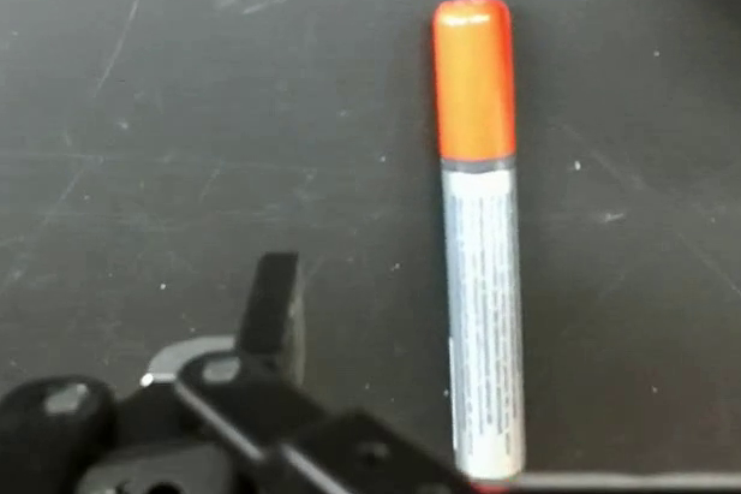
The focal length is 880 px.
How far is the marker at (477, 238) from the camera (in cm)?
21.4
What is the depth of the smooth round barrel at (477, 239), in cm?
22.0
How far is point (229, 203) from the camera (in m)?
0.225
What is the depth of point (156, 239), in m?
0.227
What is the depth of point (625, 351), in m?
0.243
